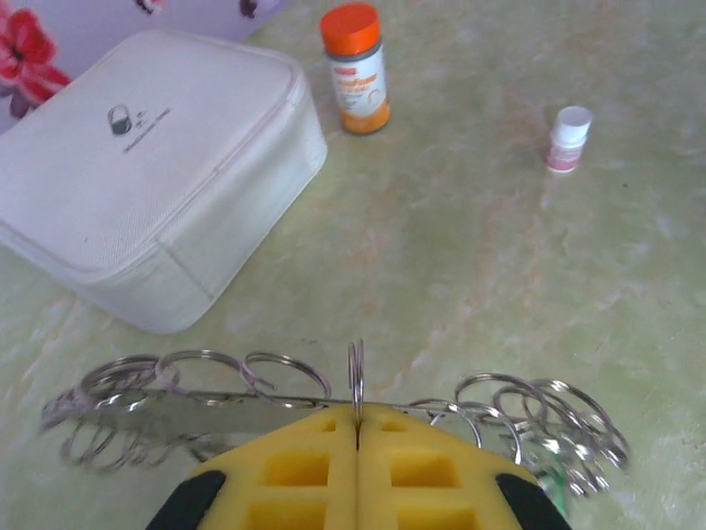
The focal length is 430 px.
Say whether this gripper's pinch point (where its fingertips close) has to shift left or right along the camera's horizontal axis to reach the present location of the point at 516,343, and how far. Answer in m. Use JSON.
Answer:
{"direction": "right", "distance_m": 0.115}

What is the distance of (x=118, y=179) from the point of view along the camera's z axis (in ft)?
1.07

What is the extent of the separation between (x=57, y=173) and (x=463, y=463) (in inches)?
15.11

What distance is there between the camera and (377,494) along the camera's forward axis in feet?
0.19

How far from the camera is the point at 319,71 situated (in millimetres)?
521

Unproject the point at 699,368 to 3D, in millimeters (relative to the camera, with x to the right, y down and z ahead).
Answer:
(225, 67, 278)

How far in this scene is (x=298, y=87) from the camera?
0.36m

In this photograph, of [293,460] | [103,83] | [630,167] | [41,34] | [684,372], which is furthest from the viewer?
[41,34]

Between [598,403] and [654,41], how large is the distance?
0.41 m

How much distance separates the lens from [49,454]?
1.034ft

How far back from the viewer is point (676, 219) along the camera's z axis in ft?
1.11

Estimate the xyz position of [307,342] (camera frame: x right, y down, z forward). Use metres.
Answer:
(-0.035, 0.060, 0.332)

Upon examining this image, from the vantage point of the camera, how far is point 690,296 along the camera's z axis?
304 millimetres

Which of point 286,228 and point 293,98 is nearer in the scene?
point 293,98

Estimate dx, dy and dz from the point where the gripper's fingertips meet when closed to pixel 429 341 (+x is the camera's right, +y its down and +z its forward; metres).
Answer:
(0.055, 0.026, 0.222)

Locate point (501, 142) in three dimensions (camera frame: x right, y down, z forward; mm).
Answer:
(141, -116, 412)

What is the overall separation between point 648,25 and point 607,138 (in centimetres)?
19.0

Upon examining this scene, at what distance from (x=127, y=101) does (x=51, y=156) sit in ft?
0.26

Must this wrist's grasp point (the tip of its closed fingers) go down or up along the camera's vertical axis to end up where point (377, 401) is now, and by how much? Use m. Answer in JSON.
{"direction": "down", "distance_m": 0.065}

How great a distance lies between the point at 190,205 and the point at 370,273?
0.15m

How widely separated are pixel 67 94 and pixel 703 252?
551 millimetres

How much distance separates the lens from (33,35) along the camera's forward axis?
433 mm

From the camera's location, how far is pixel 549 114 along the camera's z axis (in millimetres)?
422

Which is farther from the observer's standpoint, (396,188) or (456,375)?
(396,188)

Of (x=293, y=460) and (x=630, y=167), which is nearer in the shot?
(x=293, y=460)

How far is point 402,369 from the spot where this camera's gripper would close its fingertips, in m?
0.22

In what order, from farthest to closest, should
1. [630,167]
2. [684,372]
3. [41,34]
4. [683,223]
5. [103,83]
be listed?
[41,34], [103,83], [630,167], [683,223], [684,372]
